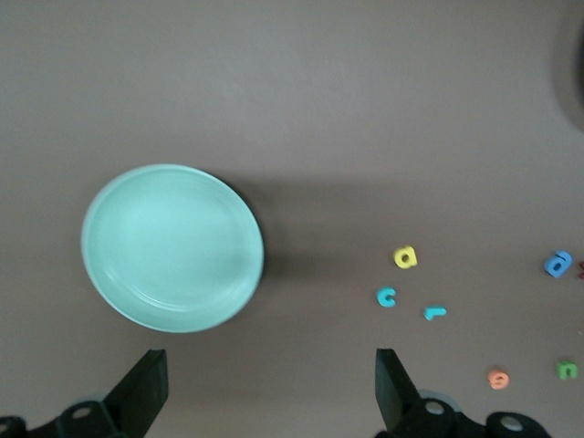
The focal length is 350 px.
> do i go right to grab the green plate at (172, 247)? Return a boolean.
false
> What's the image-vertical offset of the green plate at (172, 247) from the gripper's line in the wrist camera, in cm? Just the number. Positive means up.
1.1
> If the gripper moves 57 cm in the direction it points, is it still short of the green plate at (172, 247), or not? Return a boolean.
false
